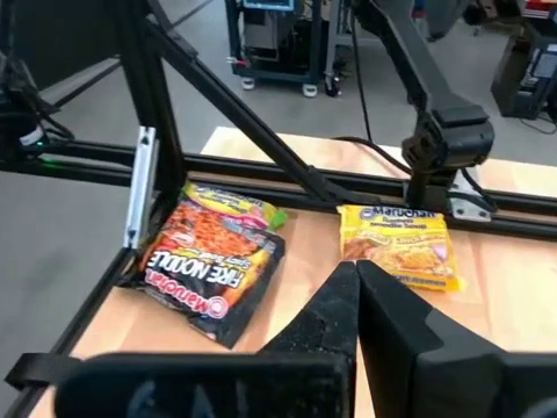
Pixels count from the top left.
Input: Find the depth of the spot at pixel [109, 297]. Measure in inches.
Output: Roughly 16.8 in
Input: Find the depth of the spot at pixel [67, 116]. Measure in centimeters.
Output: Roughly 234.3 cm
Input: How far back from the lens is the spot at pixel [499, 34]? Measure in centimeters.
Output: Roughly 344.4 cm
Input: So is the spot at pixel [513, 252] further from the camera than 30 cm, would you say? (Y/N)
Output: Y
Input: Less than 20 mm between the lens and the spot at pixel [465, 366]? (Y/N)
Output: N
